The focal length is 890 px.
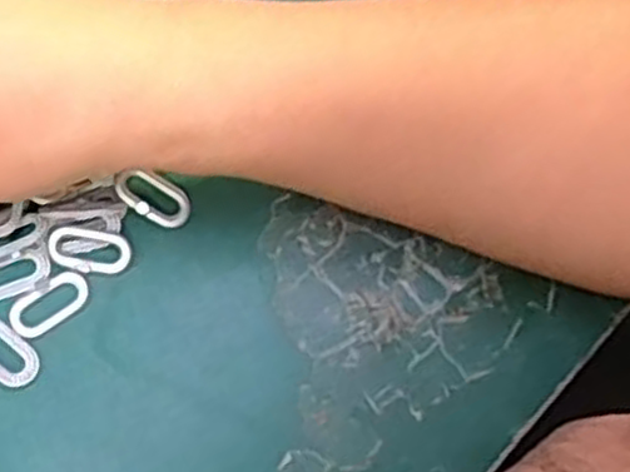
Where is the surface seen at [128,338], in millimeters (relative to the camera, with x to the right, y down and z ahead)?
(-58, 32, 274)

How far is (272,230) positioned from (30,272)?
0.080 meters

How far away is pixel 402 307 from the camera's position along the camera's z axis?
0.971 feet

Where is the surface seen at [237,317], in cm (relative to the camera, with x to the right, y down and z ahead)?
(-2.5, 2.6, 28.5)

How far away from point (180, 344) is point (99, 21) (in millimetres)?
106

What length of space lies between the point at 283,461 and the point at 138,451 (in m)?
0.044

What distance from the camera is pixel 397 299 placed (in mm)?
296

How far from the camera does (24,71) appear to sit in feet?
0.692

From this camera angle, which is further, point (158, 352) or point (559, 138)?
point (158, 352)

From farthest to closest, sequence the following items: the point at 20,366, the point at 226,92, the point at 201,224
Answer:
the point at 201,224 → the point at 20,366 → the point at 226,92

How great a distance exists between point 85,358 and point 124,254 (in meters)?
0.035

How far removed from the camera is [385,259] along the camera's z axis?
299 millimetres

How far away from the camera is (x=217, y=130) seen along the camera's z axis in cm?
22.6

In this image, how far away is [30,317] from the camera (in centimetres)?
26.8

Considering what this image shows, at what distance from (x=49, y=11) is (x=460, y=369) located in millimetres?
168

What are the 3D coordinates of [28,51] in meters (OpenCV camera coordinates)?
(-0.071, -0.046, 0.211)

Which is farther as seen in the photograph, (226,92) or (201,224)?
(201,224)

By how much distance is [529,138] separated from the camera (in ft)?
0.804

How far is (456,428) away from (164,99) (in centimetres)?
14.0

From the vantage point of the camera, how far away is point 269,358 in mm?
284

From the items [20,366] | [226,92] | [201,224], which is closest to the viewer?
[226,92]

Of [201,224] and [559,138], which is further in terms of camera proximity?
[201,224]

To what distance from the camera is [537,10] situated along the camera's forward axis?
25.2 cm
